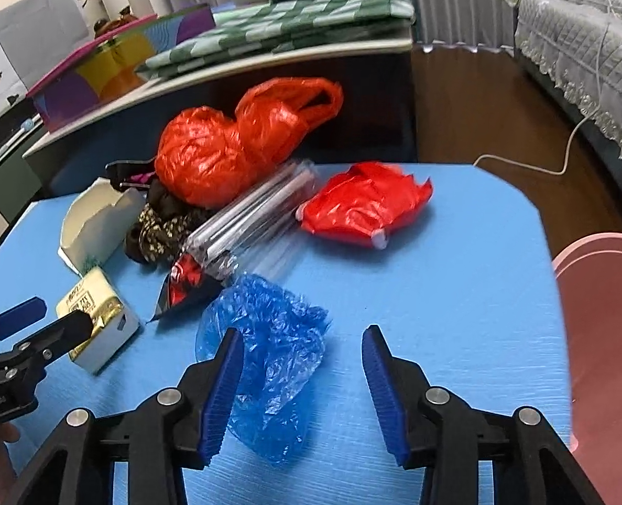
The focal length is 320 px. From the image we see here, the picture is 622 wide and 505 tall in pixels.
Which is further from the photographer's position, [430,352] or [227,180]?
[227,180]

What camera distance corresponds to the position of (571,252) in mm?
193

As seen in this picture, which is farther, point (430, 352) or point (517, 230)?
point (517, 230)

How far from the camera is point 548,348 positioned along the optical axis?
12.7 cm

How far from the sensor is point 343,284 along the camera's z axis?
18.5 cm

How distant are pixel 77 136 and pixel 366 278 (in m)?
0.383

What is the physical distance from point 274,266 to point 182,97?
177mm

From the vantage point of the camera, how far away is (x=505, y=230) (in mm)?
184

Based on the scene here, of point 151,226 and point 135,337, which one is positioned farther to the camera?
point 151,226

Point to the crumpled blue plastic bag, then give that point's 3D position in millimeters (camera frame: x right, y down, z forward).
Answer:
[274, 354], at (-16, 44, 134)

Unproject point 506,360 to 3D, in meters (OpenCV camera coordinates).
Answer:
(0.097, 0.052, 0.132)

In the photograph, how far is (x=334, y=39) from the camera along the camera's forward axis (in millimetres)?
199

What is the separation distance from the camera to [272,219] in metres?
0.203

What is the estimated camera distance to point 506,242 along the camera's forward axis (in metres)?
0.178

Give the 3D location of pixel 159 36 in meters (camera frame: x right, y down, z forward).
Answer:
(-0.191, -0.278, 0.309)

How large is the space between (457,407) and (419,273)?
11.6 cm

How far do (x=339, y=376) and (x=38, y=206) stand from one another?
0.592m

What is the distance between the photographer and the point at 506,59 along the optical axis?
1289 mm
